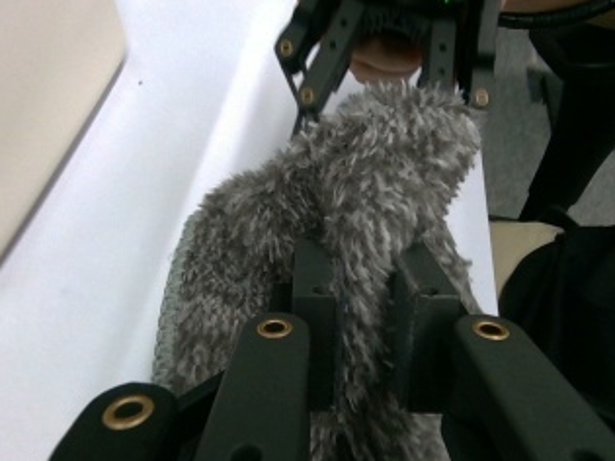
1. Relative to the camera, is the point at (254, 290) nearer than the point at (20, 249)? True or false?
True
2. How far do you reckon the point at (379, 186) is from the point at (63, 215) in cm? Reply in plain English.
It's about 25.0 centimeters.
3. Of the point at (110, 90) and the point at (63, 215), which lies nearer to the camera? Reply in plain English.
The point at (63, 215) is closest.
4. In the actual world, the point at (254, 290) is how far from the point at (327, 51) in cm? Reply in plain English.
Close to 11.7 centimeters.
